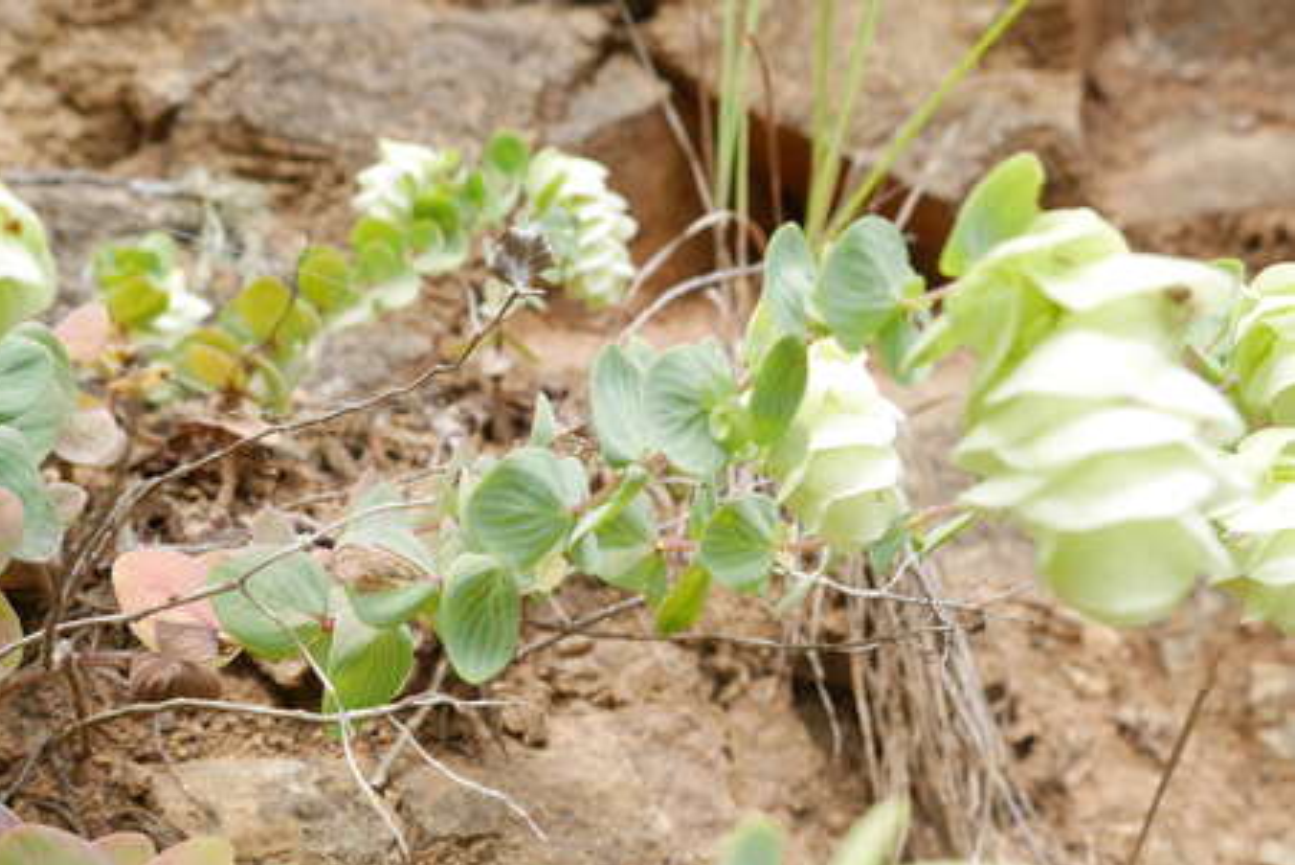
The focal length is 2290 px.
measured distance the brown twig on soil near x=156, y=484 to the hanging flower spike near x=1092, y=403:
0.167 m
true length of the hanging flower spike near x=1092, y=403:
0.057 m
the hanging flower spike near x=1092, y=403 distance to camera:
0.271 m
est. distance the thin twig near x=1170, y=768 to the origanum rotundifolium plant near x=366, y=277:
0.196 m
the origanum rotundifolium plant near x=366, y=277 camera distance:
0.495 m
range to the thin twig near x=1170, y=768:
0.423 m
